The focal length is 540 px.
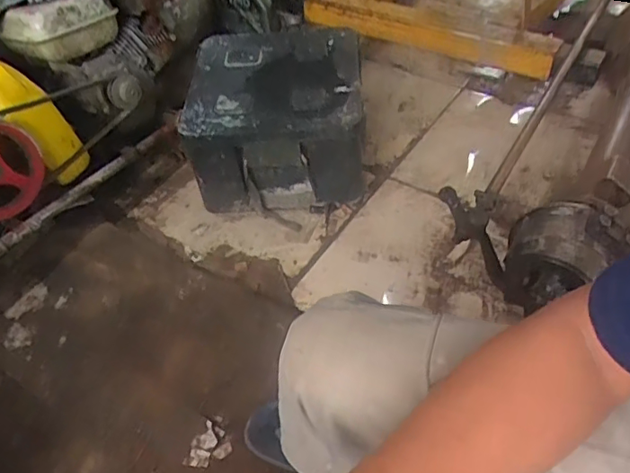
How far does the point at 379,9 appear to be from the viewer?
3.795 ft

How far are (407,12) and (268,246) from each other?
55.5cm

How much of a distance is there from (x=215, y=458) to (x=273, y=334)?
225 millimetres

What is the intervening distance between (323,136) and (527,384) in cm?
76.6

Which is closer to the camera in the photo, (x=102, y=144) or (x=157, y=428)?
(x=157, y=428)

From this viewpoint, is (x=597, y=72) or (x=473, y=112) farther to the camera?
(x=473, y=112)

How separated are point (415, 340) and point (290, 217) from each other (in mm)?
802

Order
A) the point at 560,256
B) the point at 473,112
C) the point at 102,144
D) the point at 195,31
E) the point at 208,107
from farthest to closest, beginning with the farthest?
the point at 195,31, the point at 473,112, the point at 102,144, the point at 208,107, the point at 560,256

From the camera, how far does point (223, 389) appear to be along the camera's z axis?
2.995ft

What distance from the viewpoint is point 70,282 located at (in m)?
1.060

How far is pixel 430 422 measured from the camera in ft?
0.999

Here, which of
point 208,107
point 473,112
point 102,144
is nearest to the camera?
point 208,107

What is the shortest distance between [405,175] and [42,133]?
746 millimetres

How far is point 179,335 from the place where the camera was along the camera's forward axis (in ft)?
3.174

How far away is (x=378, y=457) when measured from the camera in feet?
0.987

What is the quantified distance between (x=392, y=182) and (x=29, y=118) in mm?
734

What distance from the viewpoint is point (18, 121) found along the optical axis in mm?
967

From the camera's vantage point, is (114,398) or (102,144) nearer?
(114,398)

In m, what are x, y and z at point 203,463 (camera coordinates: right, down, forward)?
(-0.174, 0.355, 0.843)

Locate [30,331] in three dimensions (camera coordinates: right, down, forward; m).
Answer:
(-0.535, 0.178, 1.011)

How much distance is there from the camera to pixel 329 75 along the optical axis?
1.073m

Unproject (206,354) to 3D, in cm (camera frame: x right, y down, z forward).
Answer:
(-19.1, 20.7, 94.5)

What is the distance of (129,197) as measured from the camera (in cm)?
122.8
